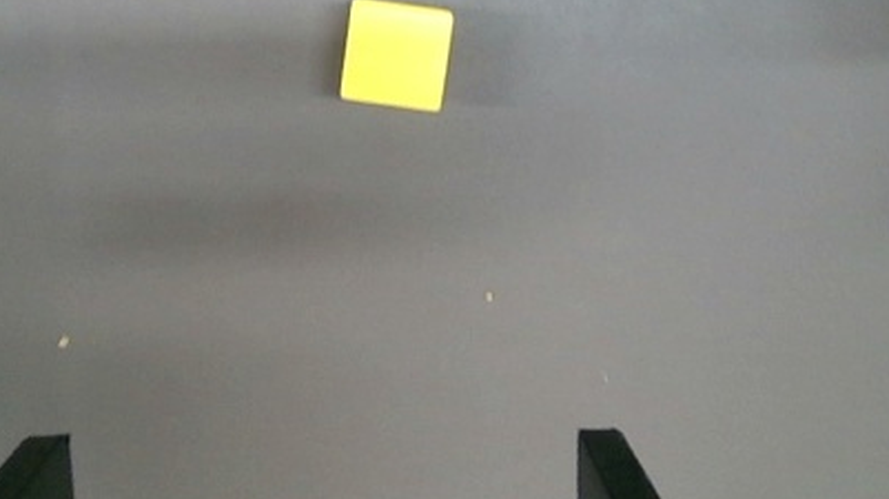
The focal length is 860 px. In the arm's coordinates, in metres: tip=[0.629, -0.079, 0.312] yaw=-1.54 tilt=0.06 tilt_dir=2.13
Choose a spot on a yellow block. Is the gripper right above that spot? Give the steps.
Yellow block: pixel (400, 43)
Going straight down, the gripper lands at: (388, 158)
Gap right in the picture ≈ 0.008 m
Gap up in the picture ≈ 0.065 m
Picture right, in the arm's axes = (cos(yaw), sin(yaw)) = (cos(-1.54), sin(-1.54)) = (0.031, -1.000)
Picture up, in the arm's axes = (-sin(yaw), cos(yaw)) = (1.000, 0.031)
Move = gap right × picture right + gap up × picture up = 0.008 × (0.031, -1.000) + 0.065 × (1.000, 0.031) = (0.065, -0.006) m
Target = tip + move = (0.629, -0.079) + (0.065, -0.006) = (0.694, -0.085) m
Distance to move = √(0.065² + (-0.006)²) = 0.065 m
Lined up (within 0.02 m)? 0.065 ≥ 0.02, so no
